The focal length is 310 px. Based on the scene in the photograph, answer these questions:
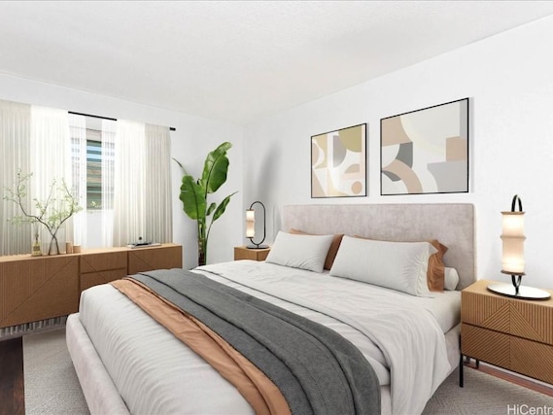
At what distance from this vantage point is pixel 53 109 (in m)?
3.36

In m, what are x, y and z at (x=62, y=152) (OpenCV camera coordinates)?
(-2.32, -0.60, 3.40)

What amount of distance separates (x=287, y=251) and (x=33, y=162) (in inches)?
109

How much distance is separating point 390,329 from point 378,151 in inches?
77.3

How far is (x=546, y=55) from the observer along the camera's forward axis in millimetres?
2145

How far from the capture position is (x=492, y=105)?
7.83ft

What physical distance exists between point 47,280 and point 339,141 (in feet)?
10.7

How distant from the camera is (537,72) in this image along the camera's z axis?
2.18 metres

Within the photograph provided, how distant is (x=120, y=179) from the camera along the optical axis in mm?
3769

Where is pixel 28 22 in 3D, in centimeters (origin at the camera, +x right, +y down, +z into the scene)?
(-176, -131, 222)

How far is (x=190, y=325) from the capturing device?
1.63 m

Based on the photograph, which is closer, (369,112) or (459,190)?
(459,190)

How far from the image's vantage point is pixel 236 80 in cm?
322

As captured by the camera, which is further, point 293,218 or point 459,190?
point 293,218

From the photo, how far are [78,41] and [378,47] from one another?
7.83 feet

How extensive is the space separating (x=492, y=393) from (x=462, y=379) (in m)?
0.19

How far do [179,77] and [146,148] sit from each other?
1214 millimetres

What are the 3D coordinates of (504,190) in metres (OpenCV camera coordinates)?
(1.70, -0.13, 2.33)

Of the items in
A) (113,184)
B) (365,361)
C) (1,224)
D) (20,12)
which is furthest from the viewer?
(113,184)

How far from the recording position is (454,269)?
97.8 inches

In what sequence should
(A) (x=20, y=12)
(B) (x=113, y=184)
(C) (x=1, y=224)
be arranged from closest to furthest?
(A) (x=20, y=12) → (C) (x=1, y=224) → (B) (x=113, y=184)

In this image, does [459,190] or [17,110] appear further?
[17,110]

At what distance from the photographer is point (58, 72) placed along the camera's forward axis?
3.04m
